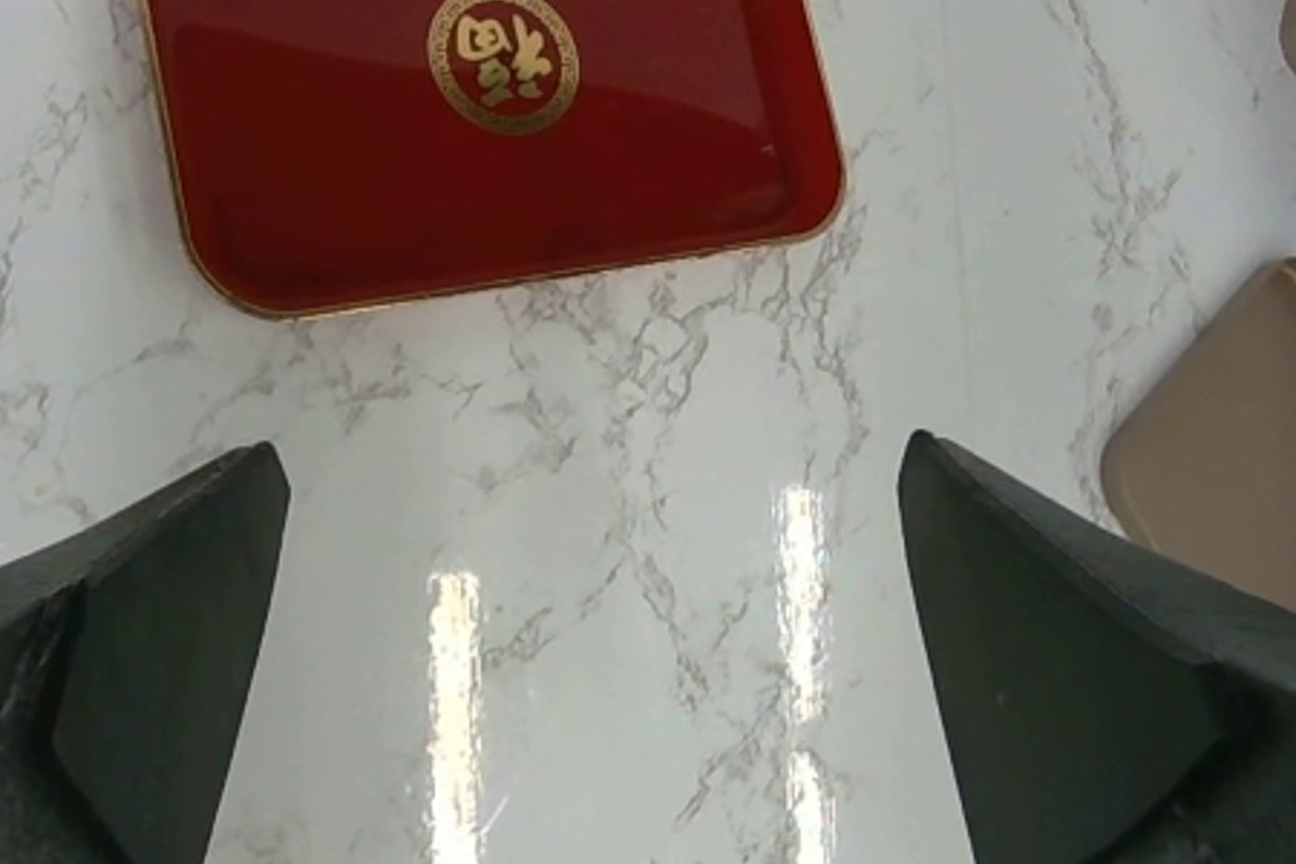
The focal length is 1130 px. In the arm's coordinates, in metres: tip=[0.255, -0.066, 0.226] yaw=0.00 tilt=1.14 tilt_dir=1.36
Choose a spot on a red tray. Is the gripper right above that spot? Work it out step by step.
Red tray: at (485, 214)
Where the gripper would land: (304, 532)
Error right in the image ~ 0.054 m
Error up in the image ~ 0.106 m
Image right, in the arm's axes = (cos(yaw), sin(yaw)) = (cos(0.00), sin(0.00)) = (1.000, 0.000)
Image up, in the arm's axes = (-sin(yaw), cos(yaw)) = (0.000, 1.000)
Move = error right * image right + error up * image up = 0.054 * (1.000, 0.000) + 0.106 * (0.000, 1.000) = (0.054, 0.106) m
New position = tip + move = (0.255, -0.066) + (0.054, 0.106) = (0.309, 0.040) m
Distance to move = sqrt(0.054**2 + 0.106**2) = 0.119 m
Lined up (within 0.02 m)? 0.119 >= 0.02, so no
